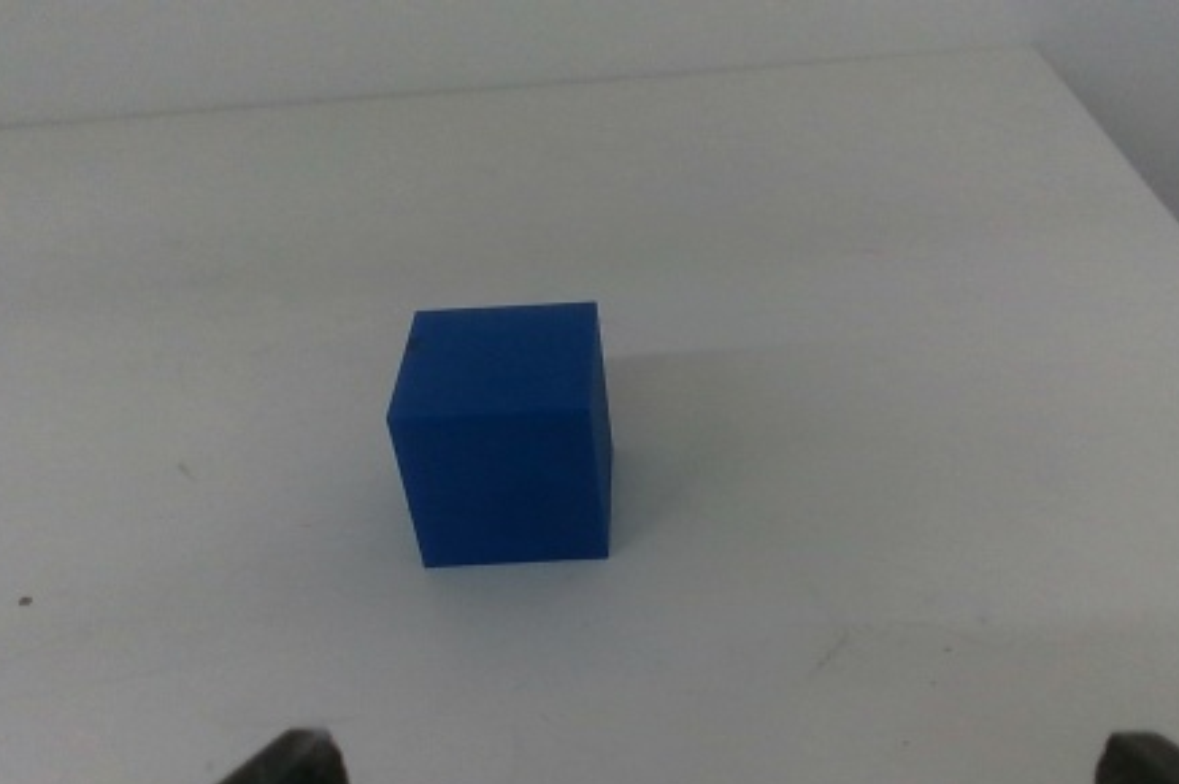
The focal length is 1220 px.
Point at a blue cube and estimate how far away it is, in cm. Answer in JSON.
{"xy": [498, 414], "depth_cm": 30.0}
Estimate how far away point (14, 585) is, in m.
0.338
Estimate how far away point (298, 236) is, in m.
0.496
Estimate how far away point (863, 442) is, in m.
0.365
